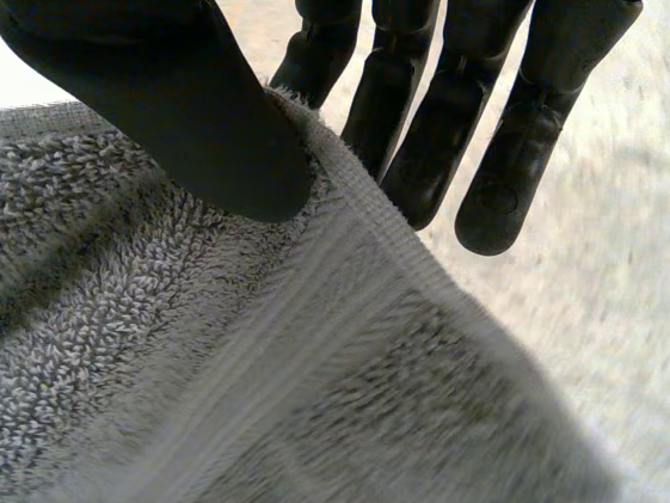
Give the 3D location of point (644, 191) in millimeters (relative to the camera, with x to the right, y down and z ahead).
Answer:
(370, -71, 554)

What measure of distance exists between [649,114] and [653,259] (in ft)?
0.587

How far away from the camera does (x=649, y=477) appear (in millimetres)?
518

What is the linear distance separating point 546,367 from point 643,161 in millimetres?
274

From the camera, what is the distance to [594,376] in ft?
1.797

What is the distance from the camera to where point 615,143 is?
57.1 centimetres

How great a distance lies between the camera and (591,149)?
57.9 cm

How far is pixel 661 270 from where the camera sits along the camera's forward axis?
21.20 inches

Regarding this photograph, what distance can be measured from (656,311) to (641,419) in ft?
0.406

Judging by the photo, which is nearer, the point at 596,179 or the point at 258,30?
the point at 596,179

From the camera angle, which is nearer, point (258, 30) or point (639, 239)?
point (639, 239)

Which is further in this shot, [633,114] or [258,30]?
[258,30]

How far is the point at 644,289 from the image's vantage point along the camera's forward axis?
0.542 meters

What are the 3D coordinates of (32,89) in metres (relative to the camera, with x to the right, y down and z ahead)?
(-0.500, -0.269, 0.769)

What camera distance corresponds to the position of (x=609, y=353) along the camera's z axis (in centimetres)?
54.5

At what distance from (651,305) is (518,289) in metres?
0.145

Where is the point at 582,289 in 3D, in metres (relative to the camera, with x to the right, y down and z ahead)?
(0.298, 0.046, 0.563)

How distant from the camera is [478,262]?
23.94 inches

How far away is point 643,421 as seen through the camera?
526 mm

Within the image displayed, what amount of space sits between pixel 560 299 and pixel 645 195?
15.9 cm

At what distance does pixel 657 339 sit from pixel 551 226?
173 millimetres
